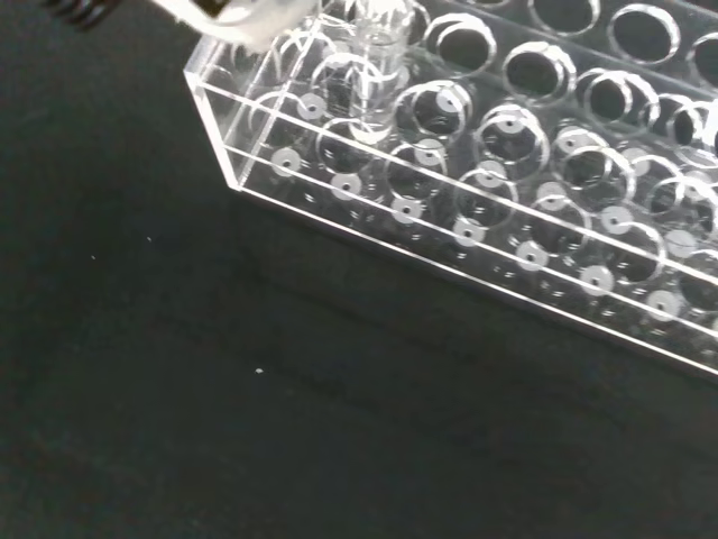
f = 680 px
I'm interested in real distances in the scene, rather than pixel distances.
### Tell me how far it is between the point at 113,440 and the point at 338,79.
Around 153 mm, point to point.

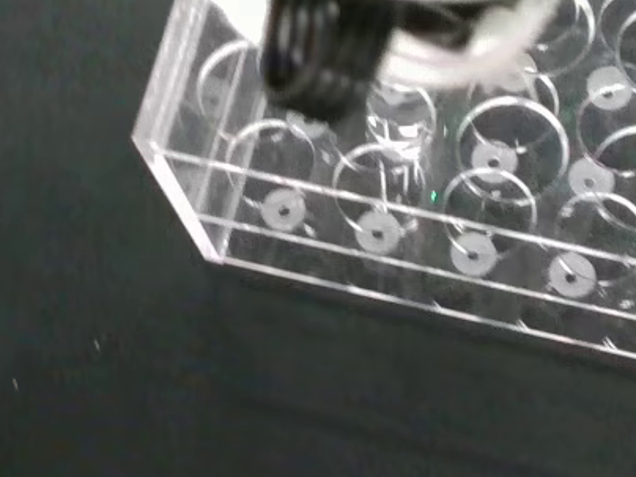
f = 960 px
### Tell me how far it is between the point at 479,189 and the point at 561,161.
Around 22 mm, point to point.

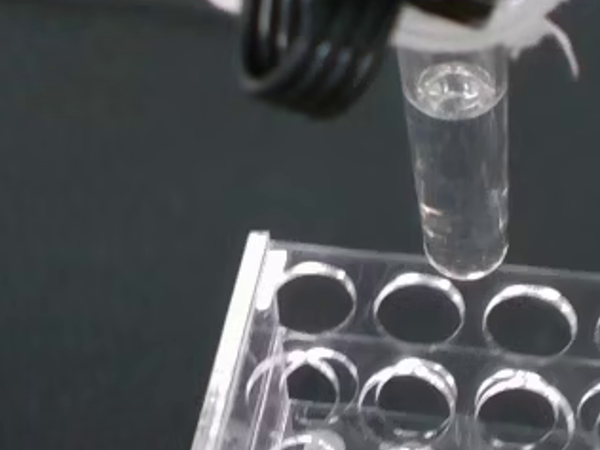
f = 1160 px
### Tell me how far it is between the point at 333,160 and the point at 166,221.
Around 59 mm, point to point.

